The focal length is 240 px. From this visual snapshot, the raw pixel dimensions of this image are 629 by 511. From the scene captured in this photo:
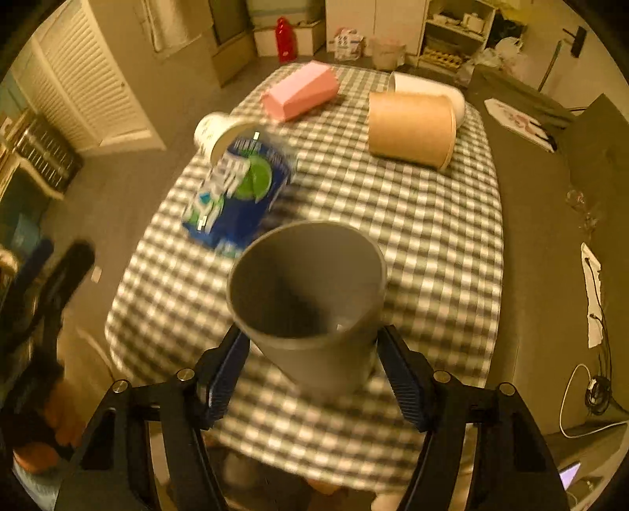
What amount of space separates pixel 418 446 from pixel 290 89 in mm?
406

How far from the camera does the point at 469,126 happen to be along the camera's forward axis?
28.2 cm

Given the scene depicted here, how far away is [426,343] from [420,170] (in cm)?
18.9

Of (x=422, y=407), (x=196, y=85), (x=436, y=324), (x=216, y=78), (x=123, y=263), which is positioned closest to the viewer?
(x=422, y=407)

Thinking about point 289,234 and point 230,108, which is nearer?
point 289,234

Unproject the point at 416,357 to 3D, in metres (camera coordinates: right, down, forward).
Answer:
(0.039, 0.036, 0.081)

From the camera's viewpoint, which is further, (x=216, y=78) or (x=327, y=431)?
(x=216, y=78)

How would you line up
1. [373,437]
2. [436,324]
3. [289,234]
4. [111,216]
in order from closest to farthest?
[289,234] < [373,437] < [436,324] < [111,216]

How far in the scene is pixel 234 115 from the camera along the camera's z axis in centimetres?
30.5

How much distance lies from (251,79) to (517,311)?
179.8cm

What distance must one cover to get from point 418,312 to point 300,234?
5.19 inches

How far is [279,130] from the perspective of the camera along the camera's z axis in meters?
0.281

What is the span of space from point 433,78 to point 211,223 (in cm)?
189.4

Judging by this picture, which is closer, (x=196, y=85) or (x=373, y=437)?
(x=373, y=437)

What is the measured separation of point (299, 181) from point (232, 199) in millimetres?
99

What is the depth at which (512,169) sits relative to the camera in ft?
1.655

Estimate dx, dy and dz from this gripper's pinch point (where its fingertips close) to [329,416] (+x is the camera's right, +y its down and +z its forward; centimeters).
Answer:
(1.1, 8.4, 3.5)

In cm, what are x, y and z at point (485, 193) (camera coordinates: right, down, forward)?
(20.9, -8.6, 23.3)

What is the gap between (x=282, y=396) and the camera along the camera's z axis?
0.564ft

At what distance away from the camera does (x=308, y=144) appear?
0.267 metres

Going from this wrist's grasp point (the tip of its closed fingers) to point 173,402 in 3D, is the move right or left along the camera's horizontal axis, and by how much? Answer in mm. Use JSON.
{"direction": "left", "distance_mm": 45}

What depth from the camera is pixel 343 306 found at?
14.0 cm

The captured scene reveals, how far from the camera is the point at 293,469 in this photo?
14.7 centimetres

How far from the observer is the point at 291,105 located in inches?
10.12

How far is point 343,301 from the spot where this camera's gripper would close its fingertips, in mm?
23

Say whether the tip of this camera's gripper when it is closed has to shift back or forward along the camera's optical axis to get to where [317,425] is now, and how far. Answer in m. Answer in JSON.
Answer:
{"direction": "forward", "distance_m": 0.032}

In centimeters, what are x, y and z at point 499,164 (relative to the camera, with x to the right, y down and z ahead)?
(54.5, -29.4, 51.7)
